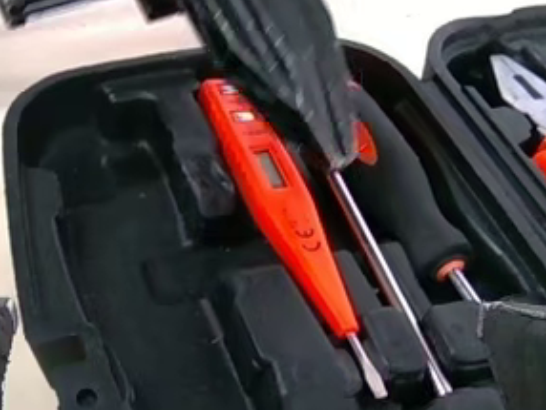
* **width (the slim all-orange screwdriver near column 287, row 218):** 0.016 m
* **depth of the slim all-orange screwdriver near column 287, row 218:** 0.217 m
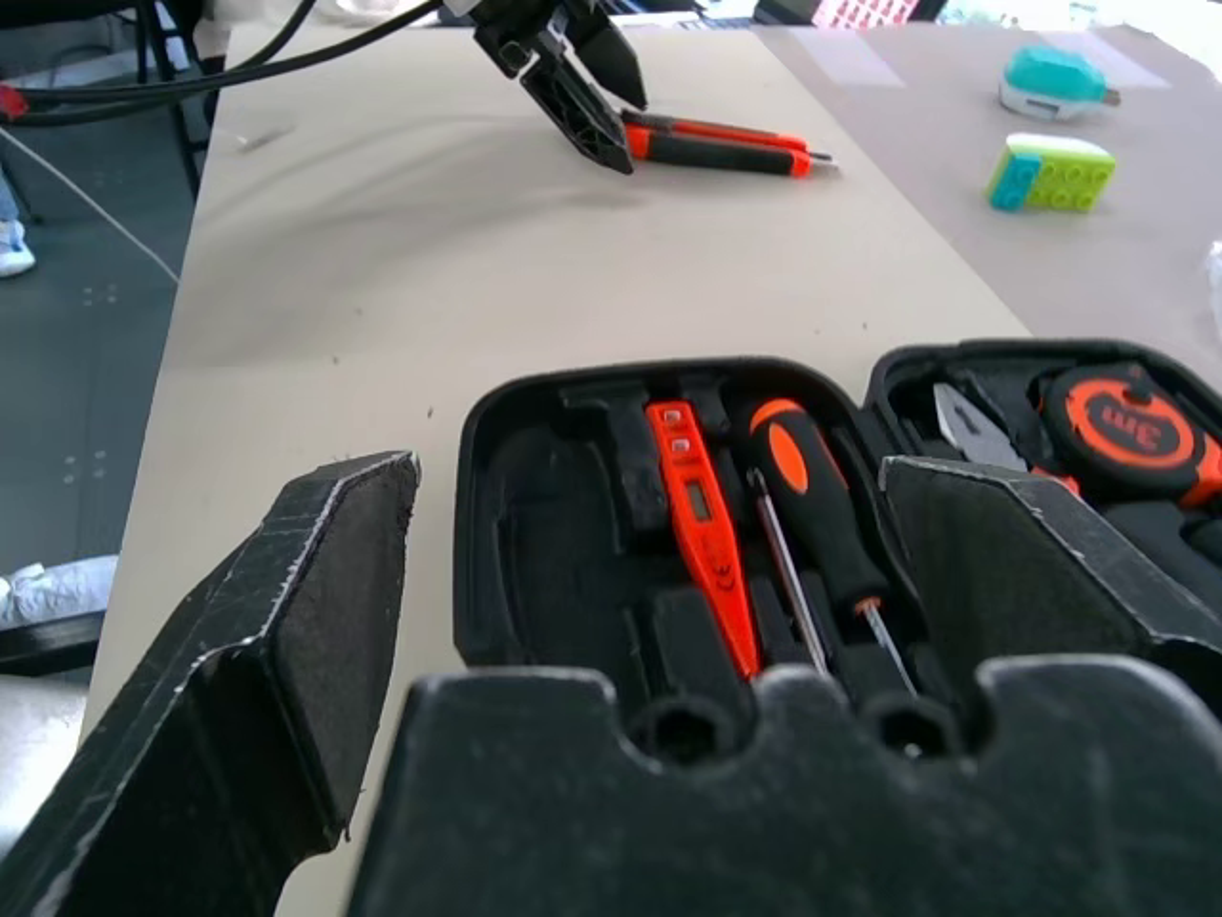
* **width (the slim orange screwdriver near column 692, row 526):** 0.018 m
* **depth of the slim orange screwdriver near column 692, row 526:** 0.239 m
